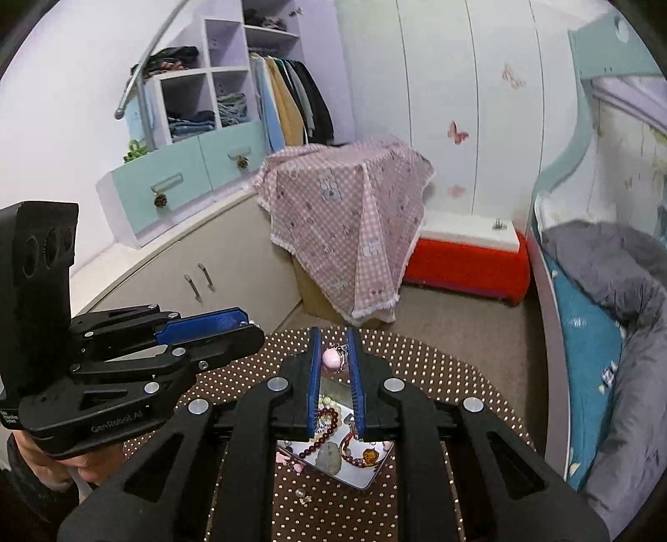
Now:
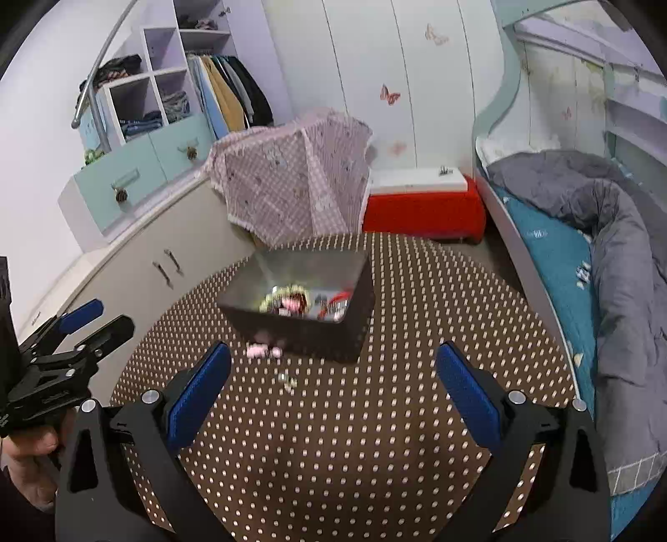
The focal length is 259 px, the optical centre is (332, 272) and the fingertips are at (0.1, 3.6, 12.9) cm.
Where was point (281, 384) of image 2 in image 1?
[296, 496]
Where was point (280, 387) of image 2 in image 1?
[295, 499]
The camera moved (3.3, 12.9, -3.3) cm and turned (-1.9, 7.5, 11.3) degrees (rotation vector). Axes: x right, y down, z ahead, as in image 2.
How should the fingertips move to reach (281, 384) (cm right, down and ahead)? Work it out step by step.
Match in image 1: (296, 496)
Lens distortion: too large to triangulate
Estimated depth ≈ 23.6 cm
Right of the camera ≈ -5.1 cm
Down from the camera ≈ 11.1 cm
From the fingertips = (right, down, depth) - fingertips = (-5.1, 11.1, 23.6) - (0.1, 3.6, 12.9) = (-5.2, 7.5, 10.7) cm
Is that point where the fingertips would close? no
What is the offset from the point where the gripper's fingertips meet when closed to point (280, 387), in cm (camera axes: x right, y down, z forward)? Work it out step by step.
Match in image 1: (295, 499)
Lens distortion: too large to triangulate
Estimated depth ≈ 23.3 cm
Right of the camera ≈ -5.1 cm
Down from the camera ≈ 11.4 cm
From the fingertips = (right, down, depth) - fingertips = (-5.1, 11.4, 23.3) - (0.1, 3.6, 12.9) = (-5.2, 7.8, 10.4) cm
Is that point where the fingertips would close? no
